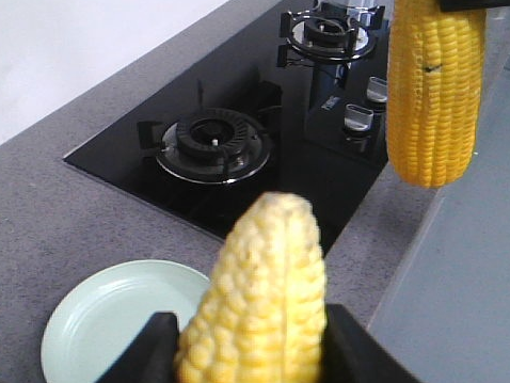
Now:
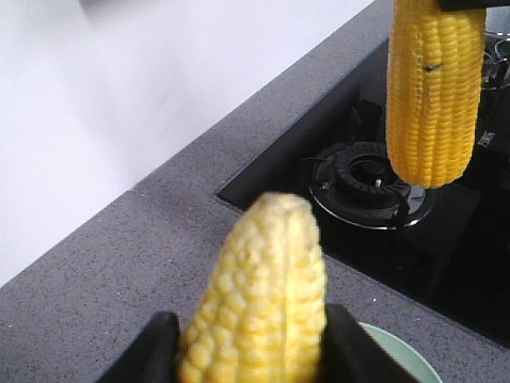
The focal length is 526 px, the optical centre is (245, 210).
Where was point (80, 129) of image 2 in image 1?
out of view
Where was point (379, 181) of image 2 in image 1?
[216, 141]
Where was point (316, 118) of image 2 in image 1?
[176, 89]
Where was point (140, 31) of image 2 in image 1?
out of view
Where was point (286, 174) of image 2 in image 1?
[136, 139]
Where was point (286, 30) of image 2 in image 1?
[150, 7]
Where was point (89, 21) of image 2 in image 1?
out of view
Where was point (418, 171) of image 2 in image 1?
moved
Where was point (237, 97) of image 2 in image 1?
[100, 71]
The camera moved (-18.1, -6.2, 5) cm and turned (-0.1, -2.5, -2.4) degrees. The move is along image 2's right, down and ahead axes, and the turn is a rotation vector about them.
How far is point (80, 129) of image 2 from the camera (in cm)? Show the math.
Match in image 1: out of view, so can't triangulate
Estimated depth ≈ 60.3 cm
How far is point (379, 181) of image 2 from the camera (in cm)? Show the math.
Match in image 1: (216, 141)
Lens distortion: small
With the camera's turn undone = (216, 141) rotated by (0.1, 2.5, 2.4) degrees = (242, 139)
Disparity in x = 242 − 379 = -137 px
Pixels from centre = 242 − 245 = -3 px
Depth = (focal length × move right − pixels from centre × move ahead) / disparity = (526 × (-18.1) − (-3) × 5) / (-137) = (-9520.6 − (-15)) / (-137) = -9505.6 / (-137) = 69.4 cm
